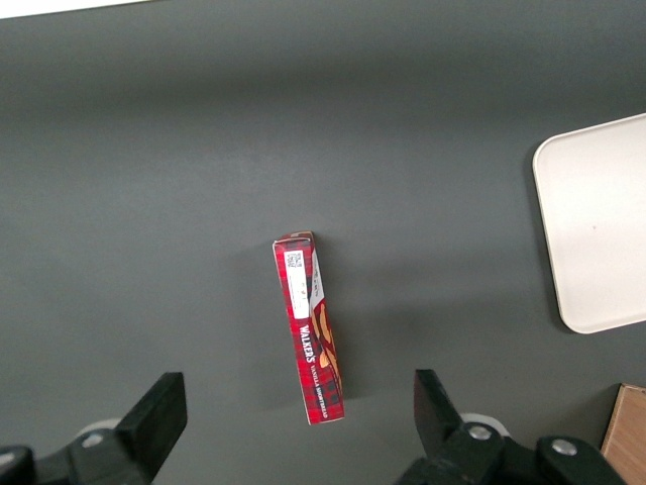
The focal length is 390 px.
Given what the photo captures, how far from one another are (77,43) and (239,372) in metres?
0.48

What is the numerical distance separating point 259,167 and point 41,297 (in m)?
0.35

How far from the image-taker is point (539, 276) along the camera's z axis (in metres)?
0.53

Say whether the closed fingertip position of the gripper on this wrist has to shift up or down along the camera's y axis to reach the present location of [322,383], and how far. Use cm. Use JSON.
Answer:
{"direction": "down", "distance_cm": 9.8}

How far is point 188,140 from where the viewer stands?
50.9 centimetres

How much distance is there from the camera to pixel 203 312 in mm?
534

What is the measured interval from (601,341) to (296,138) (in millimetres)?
498

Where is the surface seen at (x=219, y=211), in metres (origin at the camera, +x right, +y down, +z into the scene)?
(-0.141, -0.048, 0.519)

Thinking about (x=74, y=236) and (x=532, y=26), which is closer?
(x=532, y=26)

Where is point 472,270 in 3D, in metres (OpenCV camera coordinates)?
(0.198, 0.030, 0.526)

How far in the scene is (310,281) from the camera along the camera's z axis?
411 millimetres

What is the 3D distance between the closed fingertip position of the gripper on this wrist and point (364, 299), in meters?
0.37

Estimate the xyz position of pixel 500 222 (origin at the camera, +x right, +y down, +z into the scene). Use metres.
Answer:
(0.231, -0.033, 0.518)

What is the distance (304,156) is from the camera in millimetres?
510

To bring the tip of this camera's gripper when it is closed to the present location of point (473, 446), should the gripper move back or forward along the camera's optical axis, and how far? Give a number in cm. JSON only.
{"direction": "back", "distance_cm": 6.5}

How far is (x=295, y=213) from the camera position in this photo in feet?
1.70

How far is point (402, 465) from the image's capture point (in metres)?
0.56

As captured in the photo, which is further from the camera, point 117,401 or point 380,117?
point 117,401

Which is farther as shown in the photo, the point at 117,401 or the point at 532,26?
the point at 117,401

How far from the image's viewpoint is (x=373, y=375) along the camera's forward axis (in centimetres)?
54.3

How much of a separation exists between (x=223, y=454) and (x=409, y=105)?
0.55 metres

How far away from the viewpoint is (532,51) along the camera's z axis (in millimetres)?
495

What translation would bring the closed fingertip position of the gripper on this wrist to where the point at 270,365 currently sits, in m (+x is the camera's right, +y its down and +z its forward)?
(-0.065, 0.110, 0.379)

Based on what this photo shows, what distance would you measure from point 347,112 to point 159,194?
0.27 metres

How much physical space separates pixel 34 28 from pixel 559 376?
2.728 feet
